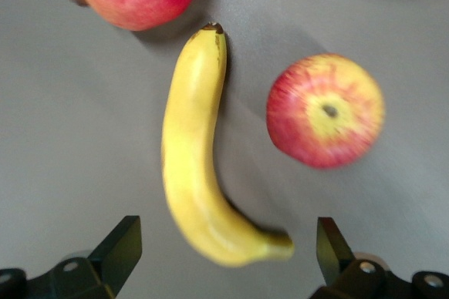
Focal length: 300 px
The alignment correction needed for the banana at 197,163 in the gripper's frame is 0.026 m to the left and 0.026 m up.
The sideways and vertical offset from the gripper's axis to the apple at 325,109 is 0.056 m to the right and 0.067 m up.
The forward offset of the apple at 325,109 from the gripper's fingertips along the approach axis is 0.017 m.
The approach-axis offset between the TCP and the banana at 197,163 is 0.056 m.
